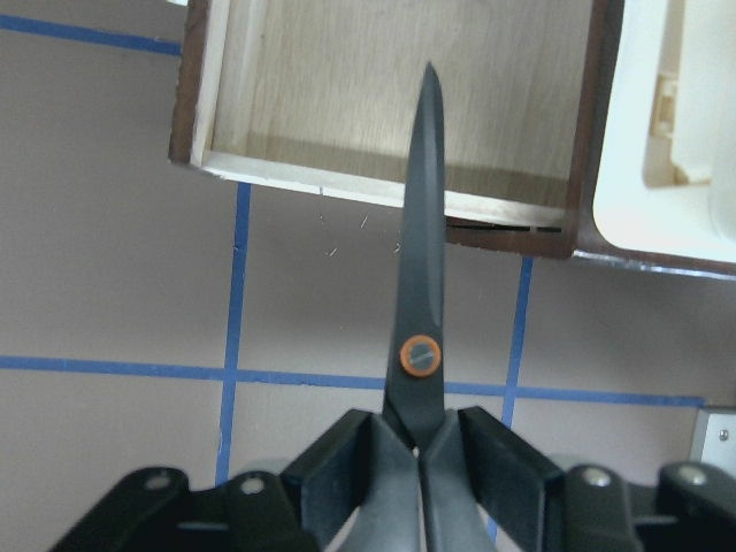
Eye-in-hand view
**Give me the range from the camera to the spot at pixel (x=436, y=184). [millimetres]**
139

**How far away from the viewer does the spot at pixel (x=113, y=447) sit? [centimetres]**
41.2

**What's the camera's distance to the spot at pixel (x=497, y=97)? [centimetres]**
30.2

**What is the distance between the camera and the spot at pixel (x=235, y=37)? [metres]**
0.268

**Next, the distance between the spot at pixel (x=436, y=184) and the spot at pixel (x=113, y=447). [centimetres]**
38.4

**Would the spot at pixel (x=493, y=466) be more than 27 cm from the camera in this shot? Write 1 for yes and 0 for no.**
0

